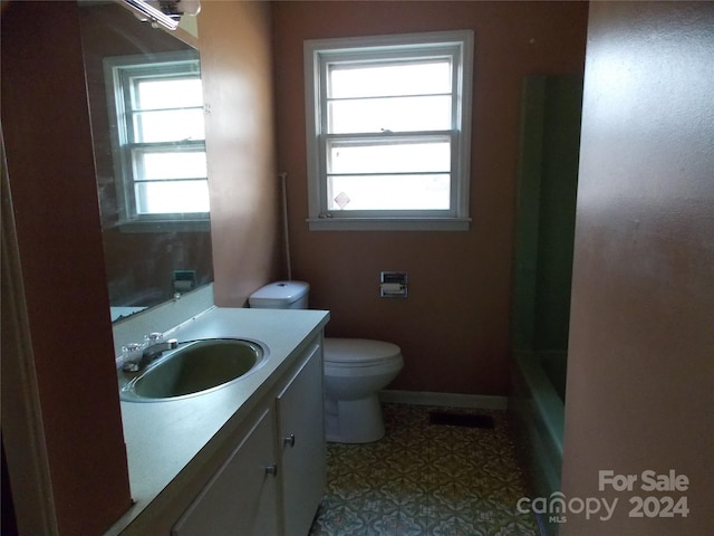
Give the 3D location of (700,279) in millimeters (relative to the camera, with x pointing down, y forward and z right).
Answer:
(18, 674, 526)

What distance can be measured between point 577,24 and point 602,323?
1.97m

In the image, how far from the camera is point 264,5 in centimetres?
242

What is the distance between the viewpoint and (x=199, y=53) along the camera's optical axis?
68.3 inches

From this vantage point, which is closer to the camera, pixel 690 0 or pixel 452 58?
pixel 690 0

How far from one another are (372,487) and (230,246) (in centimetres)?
128

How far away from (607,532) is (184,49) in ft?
6.47

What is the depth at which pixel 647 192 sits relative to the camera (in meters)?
0.84

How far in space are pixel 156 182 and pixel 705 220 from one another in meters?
1.51

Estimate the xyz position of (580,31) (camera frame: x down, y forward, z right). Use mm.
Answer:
(-1236, 2301, 1171)

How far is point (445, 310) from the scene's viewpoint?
2.65 meters

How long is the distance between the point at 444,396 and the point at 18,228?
101 inches

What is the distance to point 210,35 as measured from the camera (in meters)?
1.83

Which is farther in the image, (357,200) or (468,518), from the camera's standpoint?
(357,200)

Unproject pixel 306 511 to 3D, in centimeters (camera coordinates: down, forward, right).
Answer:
(88, 158, -18)

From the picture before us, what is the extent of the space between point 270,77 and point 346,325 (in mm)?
1532

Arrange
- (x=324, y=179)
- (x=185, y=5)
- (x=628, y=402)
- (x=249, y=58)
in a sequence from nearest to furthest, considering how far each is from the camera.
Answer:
(x=628, y=402), (x=185, y=5), (x=249, y=58), (x=324, y=179)

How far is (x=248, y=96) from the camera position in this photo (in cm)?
222

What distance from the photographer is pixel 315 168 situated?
8.66 ft

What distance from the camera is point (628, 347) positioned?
3.00 ft

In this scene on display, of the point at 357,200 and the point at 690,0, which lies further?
the point at 357,200

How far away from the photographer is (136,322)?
139cm

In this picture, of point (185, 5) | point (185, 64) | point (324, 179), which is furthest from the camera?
point (324, 179)
